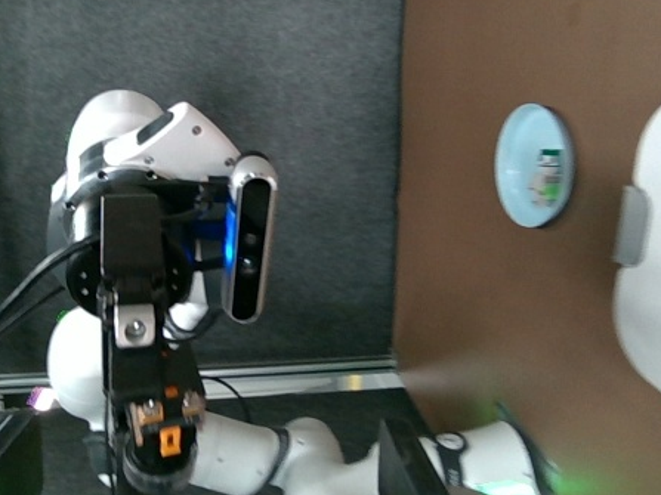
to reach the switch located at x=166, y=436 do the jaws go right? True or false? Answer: false
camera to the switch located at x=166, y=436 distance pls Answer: about 25.6 centimetres
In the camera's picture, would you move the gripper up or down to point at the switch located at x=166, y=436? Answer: down
